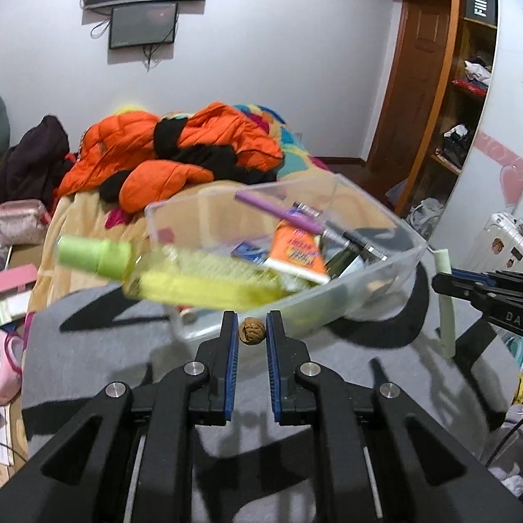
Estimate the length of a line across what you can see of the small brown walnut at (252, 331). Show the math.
Actual size ≈ 1.3 cm
Endpoints: (252, 317), (252, 345)
Size in pixels = 345 − 317 = 28 px
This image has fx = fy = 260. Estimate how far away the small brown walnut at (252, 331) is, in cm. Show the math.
Distance = focal length × actual size / size in pixels = 260 × 1.3 / 28 = 12.1 cm
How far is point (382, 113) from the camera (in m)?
1.957
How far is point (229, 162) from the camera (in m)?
0.589
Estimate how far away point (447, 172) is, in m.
1.231
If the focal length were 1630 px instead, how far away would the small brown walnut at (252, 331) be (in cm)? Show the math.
Distance = focal length × actual size / size in pixels = 1630 × 1.3 / 28 = 75.7 cm
